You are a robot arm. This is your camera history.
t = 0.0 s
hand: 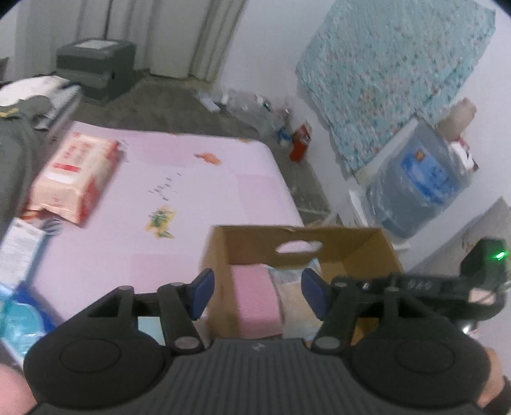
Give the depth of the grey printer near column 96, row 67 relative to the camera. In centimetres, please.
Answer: 105.1
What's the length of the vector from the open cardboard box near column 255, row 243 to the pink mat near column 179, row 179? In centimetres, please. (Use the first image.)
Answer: 22.8
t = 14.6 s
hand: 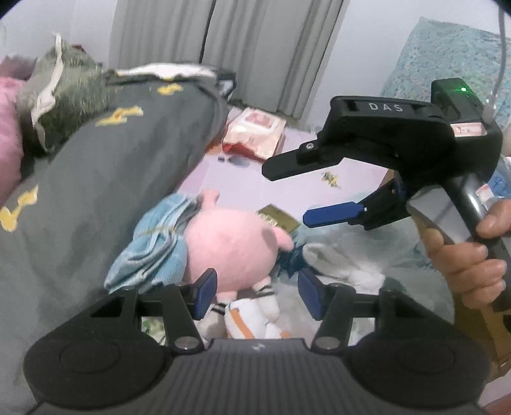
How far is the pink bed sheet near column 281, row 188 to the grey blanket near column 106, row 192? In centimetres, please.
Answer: 28.9
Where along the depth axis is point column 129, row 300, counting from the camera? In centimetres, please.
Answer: 8.0
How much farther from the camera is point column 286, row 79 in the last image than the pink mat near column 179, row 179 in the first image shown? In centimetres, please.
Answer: 157.1
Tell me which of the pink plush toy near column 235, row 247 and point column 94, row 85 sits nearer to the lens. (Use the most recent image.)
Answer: pink plush toy near column 235, row 247
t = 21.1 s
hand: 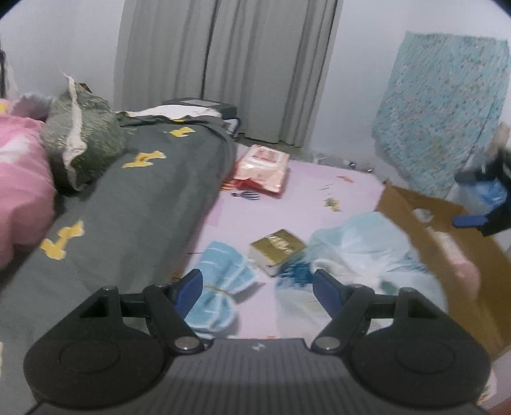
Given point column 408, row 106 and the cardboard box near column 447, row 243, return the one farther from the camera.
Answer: point column 408, row 106
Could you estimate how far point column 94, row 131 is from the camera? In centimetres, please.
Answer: 37.9
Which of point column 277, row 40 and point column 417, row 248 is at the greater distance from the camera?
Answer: point column 277, row 40
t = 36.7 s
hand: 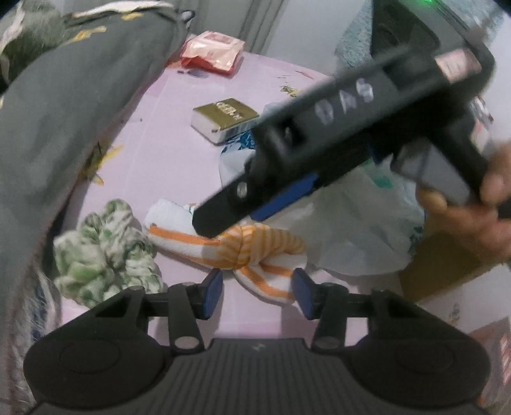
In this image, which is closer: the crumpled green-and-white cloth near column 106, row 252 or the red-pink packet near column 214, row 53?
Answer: crumpled green-and-white cloth
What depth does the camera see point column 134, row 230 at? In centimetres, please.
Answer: 15.9
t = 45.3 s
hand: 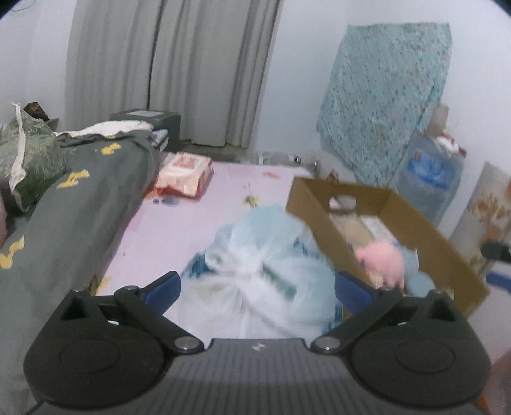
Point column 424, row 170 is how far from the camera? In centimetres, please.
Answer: 74.4
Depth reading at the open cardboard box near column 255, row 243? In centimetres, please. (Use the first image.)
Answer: 30.7
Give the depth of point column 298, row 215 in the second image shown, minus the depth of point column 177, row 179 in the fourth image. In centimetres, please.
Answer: 15.0
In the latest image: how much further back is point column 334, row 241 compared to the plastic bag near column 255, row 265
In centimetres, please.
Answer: 4.4
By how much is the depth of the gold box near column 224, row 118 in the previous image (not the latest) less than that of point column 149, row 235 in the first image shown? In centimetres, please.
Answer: 7.8
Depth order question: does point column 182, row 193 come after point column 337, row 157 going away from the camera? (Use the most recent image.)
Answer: No
